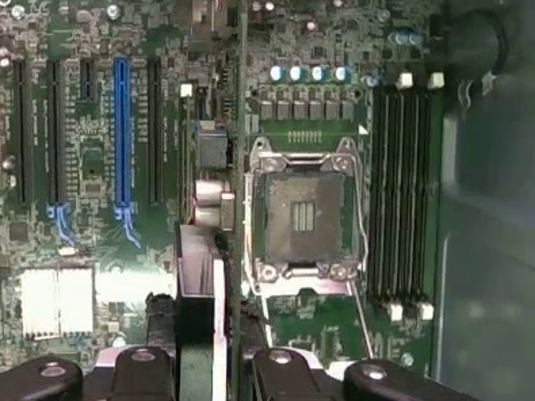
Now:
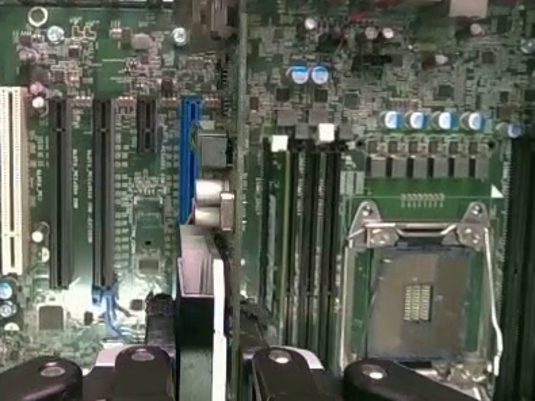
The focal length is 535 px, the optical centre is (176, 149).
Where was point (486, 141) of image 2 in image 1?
[353, 90]
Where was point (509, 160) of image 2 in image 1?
[372, 105]
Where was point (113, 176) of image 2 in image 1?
[63, 120]
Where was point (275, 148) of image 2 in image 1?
[183, 94]
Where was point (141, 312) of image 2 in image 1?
[89, 228]
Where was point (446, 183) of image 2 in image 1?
[322, 123]
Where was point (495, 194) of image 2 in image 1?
[361, 131]
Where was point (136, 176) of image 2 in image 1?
[81, 120]
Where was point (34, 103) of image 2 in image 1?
[2, 63]
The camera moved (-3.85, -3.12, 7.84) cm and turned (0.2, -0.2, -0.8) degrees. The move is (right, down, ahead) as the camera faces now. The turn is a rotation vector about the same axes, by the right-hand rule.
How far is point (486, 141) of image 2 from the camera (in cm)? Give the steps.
Match in image 1: (353, 90)
Lens distortion: small
Corrected for the turn = (353, 90) rotated by (-0.2, 0.2, 0.8) degrees = (356, 94)
Parallax in x = 356 - 486 = -130 px
Pixels from centre = 356 - 176 = 180 px
Depth = (focal length × move right - pixels from centre × move ahead) / parallax = (535 × (-3.85) - 180 × 7.84) / (-130) = (-2059.75 - 1411.2) / (-130) = -3470.95 / (-130) = 26.7 cm
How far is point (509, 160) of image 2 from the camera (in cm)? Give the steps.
Match in image 1: (372, 105)
Lens distortion: small
Corrected for the turn = (372, 105) rotated by (-0.2, 0.2, 0.8) degrees = (375, 110)
Parallax in x = 375 - 509 = -134 px
Pixels from centre = 375 - 176 = 199 px
Depth = (focal length × move right - pixels from centre × move ahead) / parallax = (535 × (-3.85) - 199 × 7.84) / (-134) = (-2059.75 - 1560.16) / (-134) = -3619.91 / (-134) = 27.0 cm
